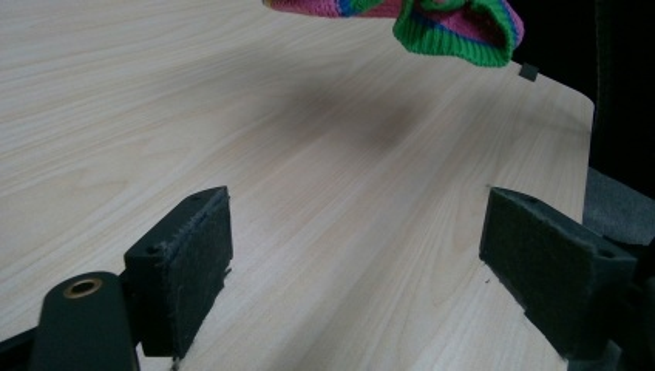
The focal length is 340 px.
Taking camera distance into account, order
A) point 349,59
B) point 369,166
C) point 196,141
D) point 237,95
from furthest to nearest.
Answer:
point 349,59 > point 237,95 > point 369,166 > point 196,141

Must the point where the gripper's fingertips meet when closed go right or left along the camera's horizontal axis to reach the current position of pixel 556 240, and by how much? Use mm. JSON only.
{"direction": "right", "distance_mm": 39}

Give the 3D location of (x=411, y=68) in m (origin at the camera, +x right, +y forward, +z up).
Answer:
(0.089, 0.356, 0.125)

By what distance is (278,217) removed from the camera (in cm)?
18.9

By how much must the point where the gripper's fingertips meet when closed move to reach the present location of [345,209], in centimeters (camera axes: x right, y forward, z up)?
(0.1, 9.0, -0.7)

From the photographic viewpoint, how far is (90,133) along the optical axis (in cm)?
20.1

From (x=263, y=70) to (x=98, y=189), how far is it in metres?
0.168

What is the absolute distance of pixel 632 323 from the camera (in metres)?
0.062

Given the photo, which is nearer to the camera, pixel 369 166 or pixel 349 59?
pixel 369 166

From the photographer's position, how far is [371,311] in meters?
0.163

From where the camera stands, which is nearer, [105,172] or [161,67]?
[105,172]

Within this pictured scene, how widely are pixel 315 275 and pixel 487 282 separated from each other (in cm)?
9.9

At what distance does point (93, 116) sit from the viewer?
0.211 m

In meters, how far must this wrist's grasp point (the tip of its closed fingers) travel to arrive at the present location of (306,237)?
0.077

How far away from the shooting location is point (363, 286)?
6.75 inches

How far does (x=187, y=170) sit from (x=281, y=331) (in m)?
0.108

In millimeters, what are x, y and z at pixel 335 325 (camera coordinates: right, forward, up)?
(4, 155, -65)

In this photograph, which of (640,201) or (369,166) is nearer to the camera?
(369,166)

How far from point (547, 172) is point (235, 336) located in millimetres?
272

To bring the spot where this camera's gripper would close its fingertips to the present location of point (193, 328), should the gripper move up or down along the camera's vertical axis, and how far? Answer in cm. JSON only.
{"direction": "down", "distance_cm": 2.3}

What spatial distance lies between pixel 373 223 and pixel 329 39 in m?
0.243

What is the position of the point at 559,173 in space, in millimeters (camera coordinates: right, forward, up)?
(196, 282, 10)

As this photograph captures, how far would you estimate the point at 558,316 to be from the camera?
71mm

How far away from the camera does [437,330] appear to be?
16.4 centimetres

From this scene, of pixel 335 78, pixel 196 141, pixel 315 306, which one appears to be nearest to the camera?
pixel 315 306

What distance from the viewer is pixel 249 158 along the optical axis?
216 mm

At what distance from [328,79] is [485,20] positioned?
13.9cm
